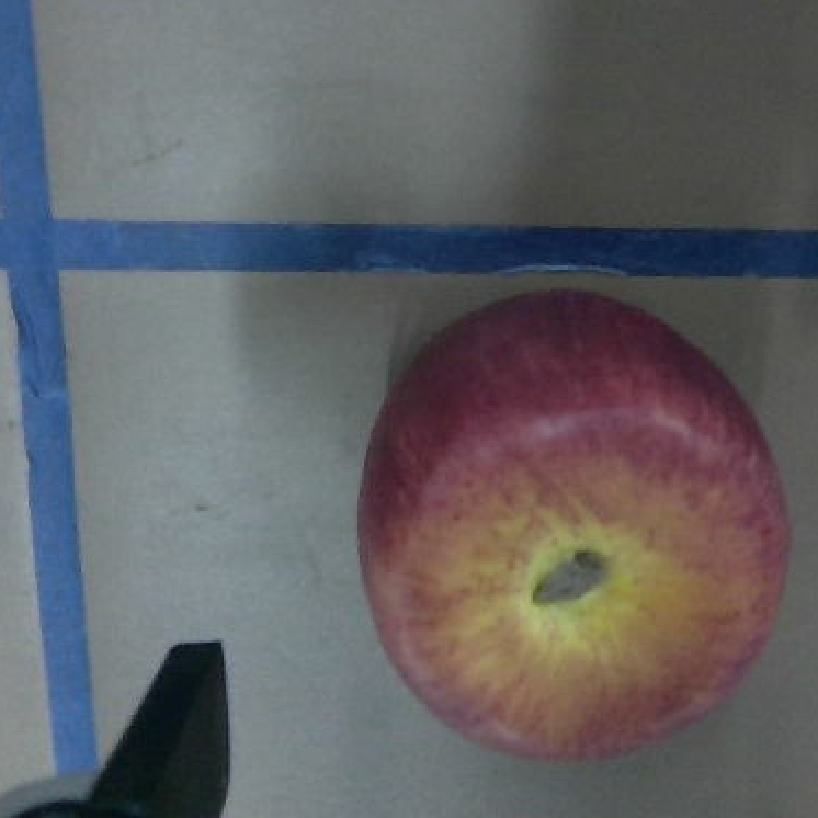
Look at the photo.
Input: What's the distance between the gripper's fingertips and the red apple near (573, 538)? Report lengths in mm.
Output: Right now, the red apple near (573, 538) is 22 millimeters from the gripper tips.
